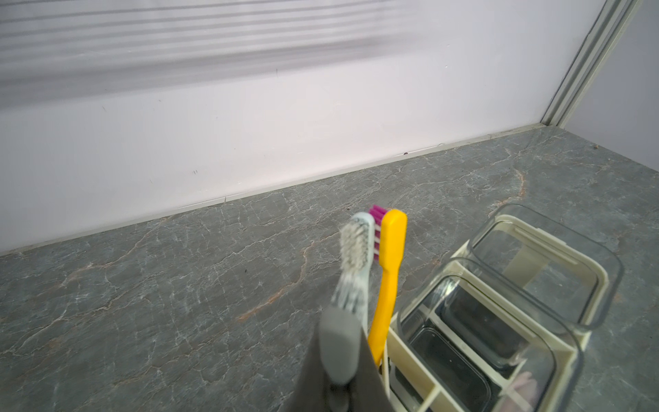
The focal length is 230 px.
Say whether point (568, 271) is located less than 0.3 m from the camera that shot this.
yes
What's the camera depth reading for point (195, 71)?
around 0.303 m
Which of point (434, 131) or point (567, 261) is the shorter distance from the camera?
point (567, 261)
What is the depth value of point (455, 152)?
around 0.459 m
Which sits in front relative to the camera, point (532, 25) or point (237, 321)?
point (237, 321)
